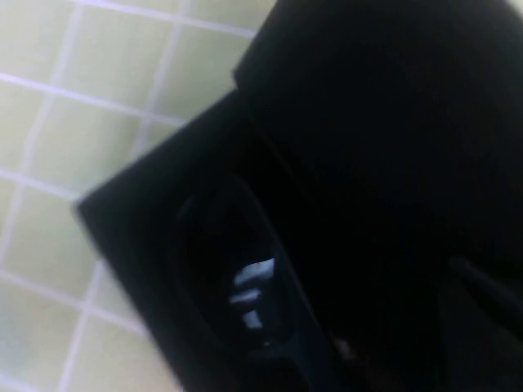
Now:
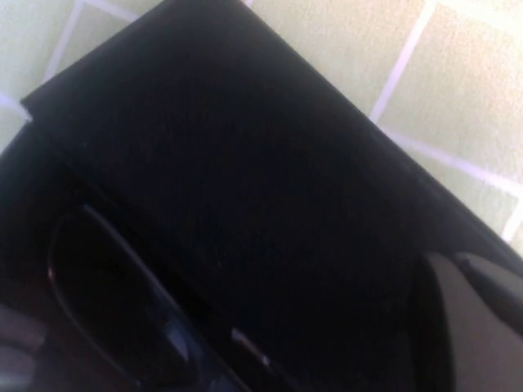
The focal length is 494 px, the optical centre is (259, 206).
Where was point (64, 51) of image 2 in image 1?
[49, 139]
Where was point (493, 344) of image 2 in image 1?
on the gripper
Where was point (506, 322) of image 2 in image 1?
on the gripper
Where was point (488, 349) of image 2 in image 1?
on the gripper
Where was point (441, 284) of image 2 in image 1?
on the gripper
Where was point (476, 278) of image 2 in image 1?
on the gripper
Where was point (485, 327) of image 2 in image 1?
on the gripper
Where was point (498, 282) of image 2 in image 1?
on the gripper
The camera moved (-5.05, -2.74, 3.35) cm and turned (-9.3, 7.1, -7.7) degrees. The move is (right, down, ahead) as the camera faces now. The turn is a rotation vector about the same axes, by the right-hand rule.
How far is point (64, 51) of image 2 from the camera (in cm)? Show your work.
In image 1: (49, 139)
Lens distortion: small
With the camera's turn undone = (49, 139) rotated by (9.3, -7.1, 7.7) degrees = (-21, 12)
Shift in x = -21 − 64 = -85 px
Pixels from centre = -21 − 259 = -280 px
Depth = (focal length × move right − pixels from centre × move ahead) / shift = (494 × (-5.05) − (-280) × 3.35) / (-85) = (-2494.7 − (-938)) / (-85) = -1556.7 / (-85) = 18.3 cm
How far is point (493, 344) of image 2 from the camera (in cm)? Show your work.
In image 1: it moves with the camera, so can't triangulate
Estimated depth ≈ 7.8 cm
